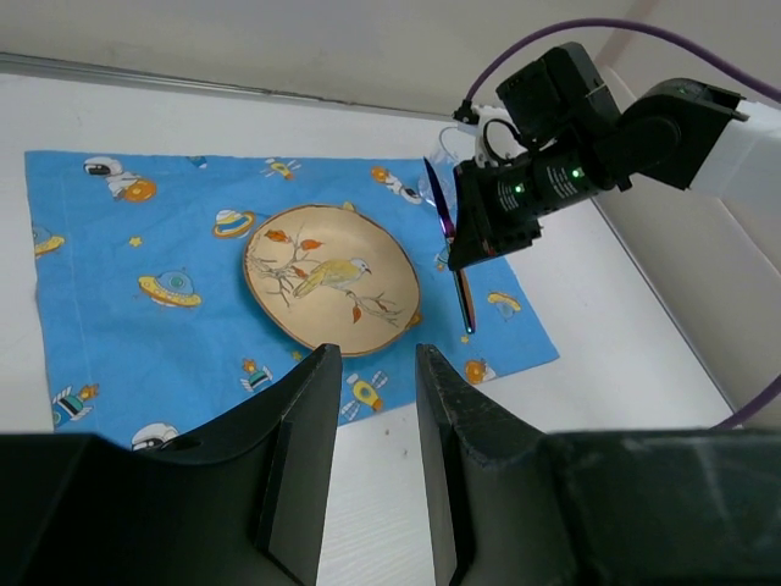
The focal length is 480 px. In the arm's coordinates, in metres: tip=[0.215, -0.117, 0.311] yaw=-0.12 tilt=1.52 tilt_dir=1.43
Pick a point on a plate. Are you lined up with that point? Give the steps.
Plate: at (330, 275)
Spot straight below the gripper: (241, 527)
Gap right in the picture ≈ 0.050 m
Gap up in the picture ≈ 0.265 m
Picture right, in the arm's axes = (cos(yaw), sin(yaw)) = (cos(-0.12), sin(-0.12)) = (0.993, -0.120)
Picture up, in the arm's axes = (-sin(yaw), cos(yaw)) = (0.120, 0.993)
Move = gap right × picture right + gap up × picture up = 0.050 × (0.993, -0.120) + 0.265 × (0.120, 0.993) = (0.081, 0.257) m
Goal = tip + move = (0.215, -0.117) + (0.081, 0.257) = (0.296, 0.140) m
Distance to move = √(0.081² + 0.257²) = 0.269 m
Lined up (within 0.02 m)? 0.269 ≥ 0.02, so no
